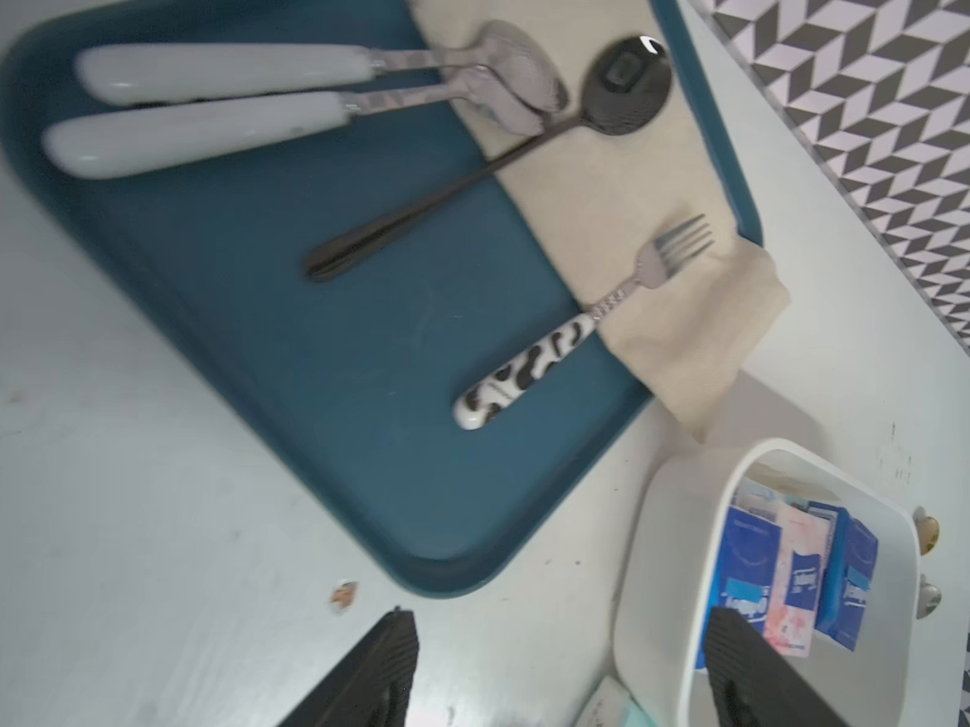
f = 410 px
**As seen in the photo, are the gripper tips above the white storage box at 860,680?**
Yes.

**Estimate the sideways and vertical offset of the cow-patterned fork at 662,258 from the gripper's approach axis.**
Right 0.076 m and up 0.041 m.

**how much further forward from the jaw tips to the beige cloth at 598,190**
0.179 m.

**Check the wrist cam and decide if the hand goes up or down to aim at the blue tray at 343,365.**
Up.

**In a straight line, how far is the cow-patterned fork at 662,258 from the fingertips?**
0.202 m.

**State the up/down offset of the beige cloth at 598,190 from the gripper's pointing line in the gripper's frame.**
Up 0.075 m.

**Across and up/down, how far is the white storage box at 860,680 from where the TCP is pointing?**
Right 0.236 m and down 0.224 m.

